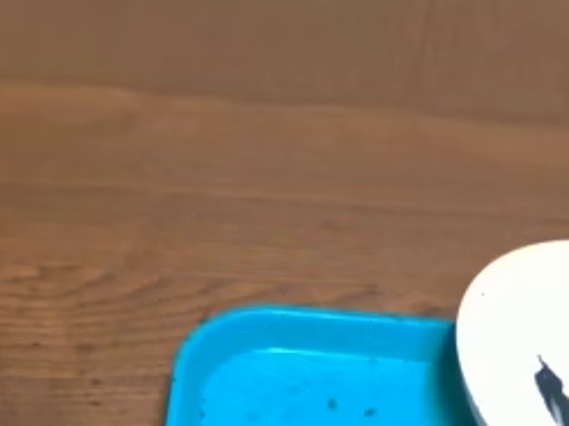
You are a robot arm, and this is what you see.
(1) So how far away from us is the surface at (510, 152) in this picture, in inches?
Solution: 23.2 inches
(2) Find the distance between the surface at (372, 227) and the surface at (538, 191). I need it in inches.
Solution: 5.7 inches
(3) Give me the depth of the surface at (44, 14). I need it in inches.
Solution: 22.7 inches
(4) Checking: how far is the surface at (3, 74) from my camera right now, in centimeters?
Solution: 60.1 centimeters
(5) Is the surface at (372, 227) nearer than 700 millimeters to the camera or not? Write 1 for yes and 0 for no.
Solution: 1
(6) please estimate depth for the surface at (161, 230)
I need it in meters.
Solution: 0.438 meters
